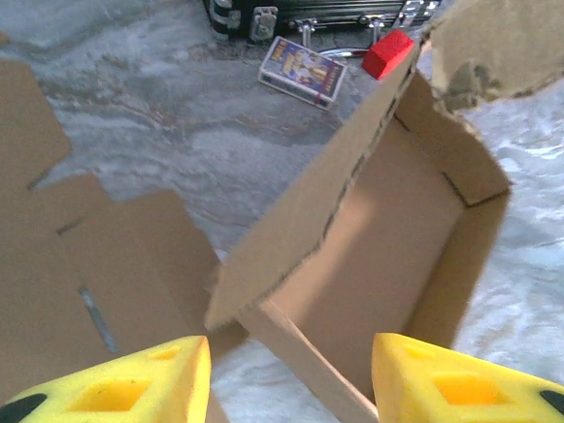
The camera is separated from the spot at pixel (472,194) by 404 mm.
The camera is separated from the spot at pixel (512,245) by 411 mm.
The camera is separated from the spot at pixel (69,50) by 391 mm.
The camera is separated from the spot at pixel (385,209) by 376 mm.
The camera is separated from the spot at pixel (239,194) by 367 mm.
The camera is separated from the spot at pixel (203,309) by 317 mm.
